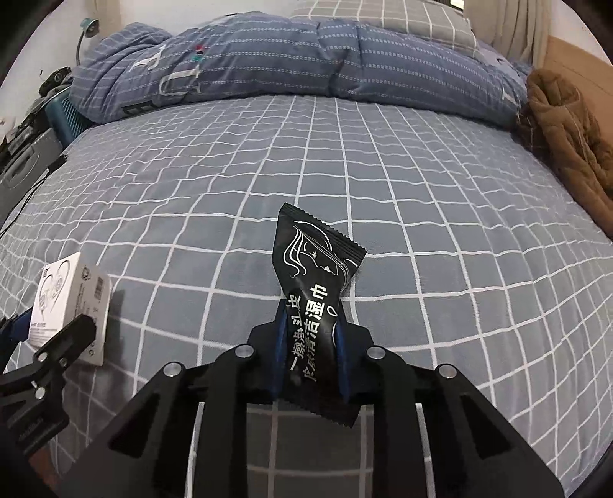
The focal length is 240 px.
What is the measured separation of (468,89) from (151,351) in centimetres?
78.4

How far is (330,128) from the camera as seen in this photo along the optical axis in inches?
14.28

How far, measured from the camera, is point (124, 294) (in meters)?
0.148

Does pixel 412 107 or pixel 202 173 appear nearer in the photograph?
pixel 202 173

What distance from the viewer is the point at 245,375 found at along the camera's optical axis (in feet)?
0.214

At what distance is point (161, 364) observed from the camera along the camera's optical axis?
0.388 ft

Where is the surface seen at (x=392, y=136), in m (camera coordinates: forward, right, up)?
(0.357, 0.137, 0.195)

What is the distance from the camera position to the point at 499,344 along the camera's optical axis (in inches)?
5.02

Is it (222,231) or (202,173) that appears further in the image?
(202,173)

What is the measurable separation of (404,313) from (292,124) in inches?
14.07

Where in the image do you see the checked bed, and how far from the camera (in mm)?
(422, 191), 244 mm

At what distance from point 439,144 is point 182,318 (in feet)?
1.486

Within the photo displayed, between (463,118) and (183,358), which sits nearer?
(183,358)

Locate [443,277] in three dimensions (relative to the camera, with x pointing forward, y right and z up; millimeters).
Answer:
(165, 103, -22)

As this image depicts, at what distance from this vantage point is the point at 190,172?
26.4cm

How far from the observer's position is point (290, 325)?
0.099 meters

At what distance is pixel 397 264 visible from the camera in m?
0.173

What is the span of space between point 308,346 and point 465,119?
0.735m

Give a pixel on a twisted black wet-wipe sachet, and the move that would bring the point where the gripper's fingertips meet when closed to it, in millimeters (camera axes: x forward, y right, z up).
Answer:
[318,299], offset (-25, 2, 14)
